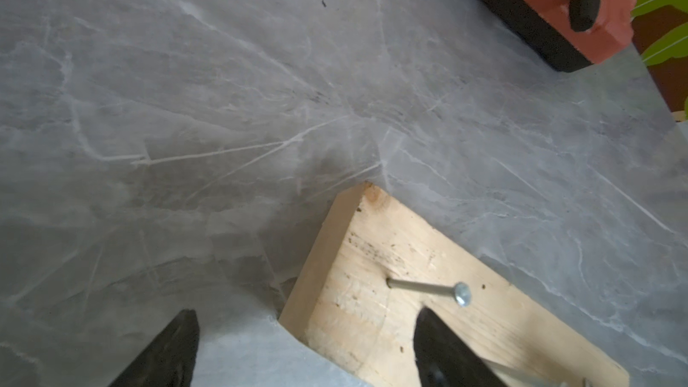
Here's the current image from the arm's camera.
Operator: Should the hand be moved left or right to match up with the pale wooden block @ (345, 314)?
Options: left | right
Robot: right
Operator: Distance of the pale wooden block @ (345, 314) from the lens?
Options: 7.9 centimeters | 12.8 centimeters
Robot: 12.8 centimeters
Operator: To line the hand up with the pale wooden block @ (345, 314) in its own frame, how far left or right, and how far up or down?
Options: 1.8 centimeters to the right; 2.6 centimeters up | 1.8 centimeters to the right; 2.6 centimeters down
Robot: 1.8 centimeters to the right; 2.6 centimeters down
